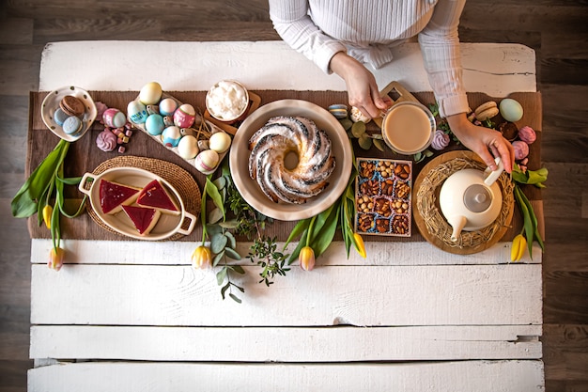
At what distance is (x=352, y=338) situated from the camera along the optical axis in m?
1.25

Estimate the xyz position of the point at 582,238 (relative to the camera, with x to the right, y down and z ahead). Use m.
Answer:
(1.18, 0.17, 1.72)

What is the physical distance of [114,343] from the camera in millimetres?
1240

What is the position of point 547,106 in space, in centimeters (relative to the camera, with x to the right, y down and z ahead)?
(105, -37, 175)

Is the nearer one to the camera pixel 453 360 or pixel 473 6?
pixel 453 360

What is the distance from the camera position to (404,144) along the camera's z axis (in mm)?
1167

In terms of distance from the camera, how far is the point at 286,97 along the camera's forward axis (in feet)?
4.12

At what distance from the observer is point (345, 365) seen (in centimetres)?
125

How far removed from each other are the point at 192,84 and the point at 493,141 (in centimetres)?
86

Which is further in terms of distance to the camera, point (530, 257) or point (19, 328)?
point (19, 328)

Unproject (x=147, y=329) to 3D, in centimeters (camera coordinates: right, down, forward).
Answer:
(-43, 39, 124)

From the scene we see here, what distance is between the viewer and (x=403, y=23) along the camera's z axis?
102 cm

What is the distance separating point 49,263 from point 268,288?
62cm

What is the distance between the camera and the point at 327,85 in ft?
4.17

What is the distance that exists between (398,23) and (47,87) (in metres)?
1.02

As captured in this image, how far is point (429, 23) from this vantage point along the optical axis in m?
1.09

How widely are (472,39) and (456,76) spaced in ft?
2.55

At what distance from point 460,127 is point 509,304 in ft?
1.81

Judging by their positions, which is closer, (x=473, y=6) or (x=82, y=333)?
(x=82, y=333)

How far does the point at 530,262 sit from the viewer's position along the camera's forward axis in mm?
1247

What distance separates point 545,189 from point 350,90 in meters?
1.18
